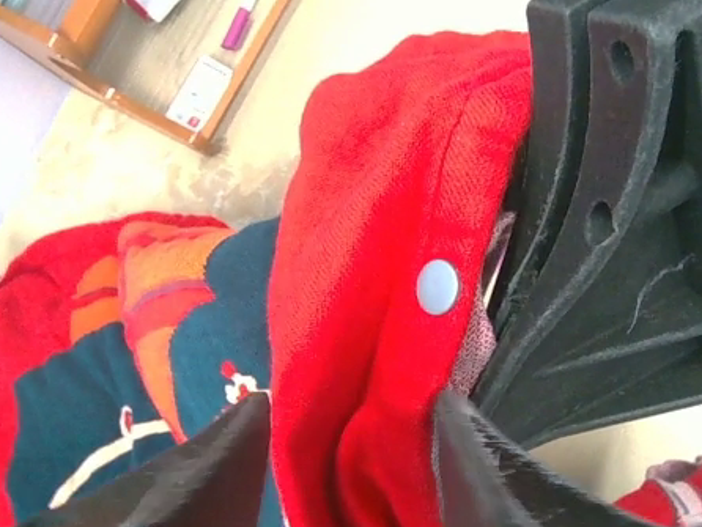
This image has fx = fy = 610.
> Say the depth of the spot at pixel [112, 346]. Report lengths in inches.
Roughly 18.7in from the viewpoint.
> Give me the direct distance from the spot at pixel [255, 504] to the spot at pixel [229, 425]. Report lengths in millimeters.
roughly 21mm
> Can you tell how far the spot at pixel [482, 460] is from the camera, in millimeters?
Roughly 94mm.
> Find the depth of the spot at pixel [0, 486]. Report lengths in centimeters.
47.1cm, roughly.
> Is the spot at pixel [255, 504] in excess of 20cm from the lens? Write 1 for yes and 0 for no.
0
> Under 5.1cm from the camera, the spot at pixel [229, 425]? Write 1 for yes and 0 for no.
0
